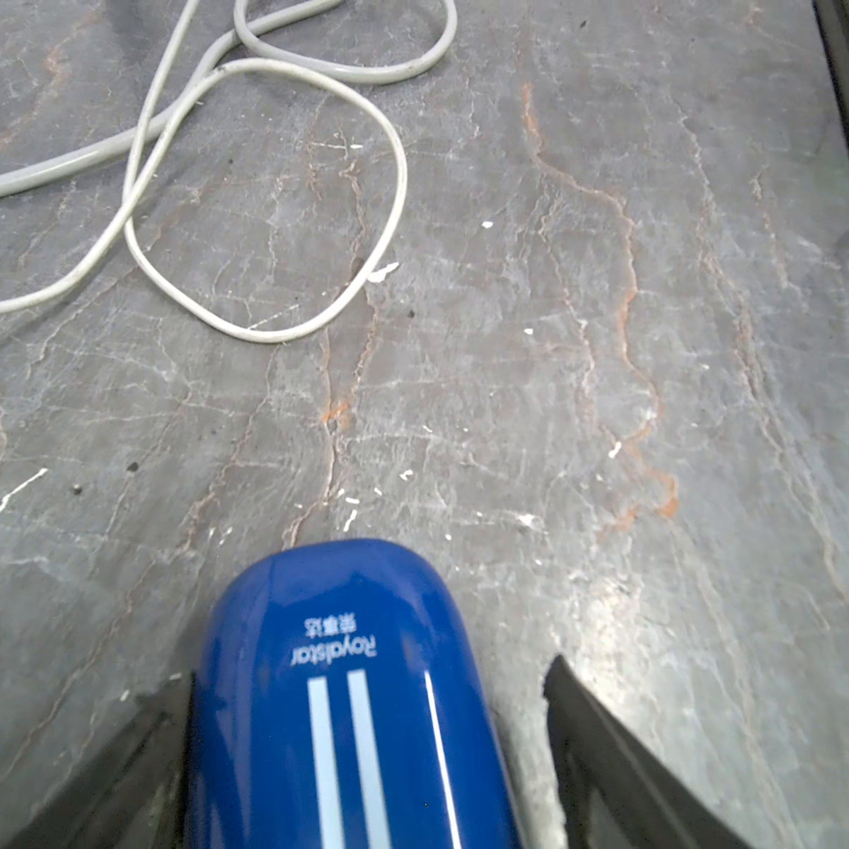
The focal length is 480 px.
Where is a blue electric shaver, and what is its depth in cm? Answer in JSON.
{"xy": [339, 705], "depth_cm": 7.6}
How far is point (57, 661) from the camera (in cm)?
11.1
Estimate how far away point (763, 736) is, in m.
0.109
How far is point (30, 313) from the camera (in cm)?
16.6
